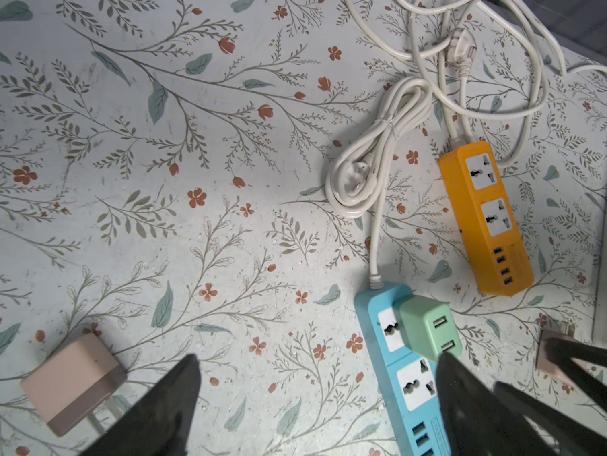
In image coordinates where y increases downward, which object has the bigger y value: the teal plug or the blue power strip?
the blue power strip
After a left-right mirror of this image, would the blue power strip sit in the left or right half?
left
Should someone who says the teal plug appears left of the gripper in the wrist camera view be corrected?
yes
